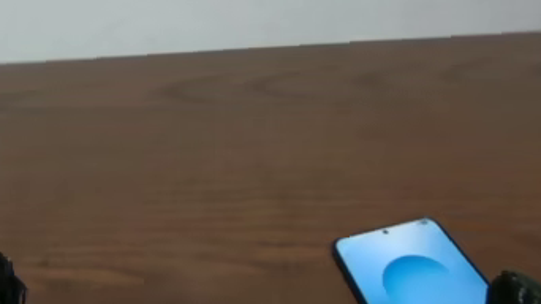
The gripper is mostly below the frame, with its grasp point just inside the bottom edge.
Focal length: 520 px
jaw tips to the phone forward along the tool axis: 0.154 metres
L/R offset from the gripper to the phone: right by 0.097 metres
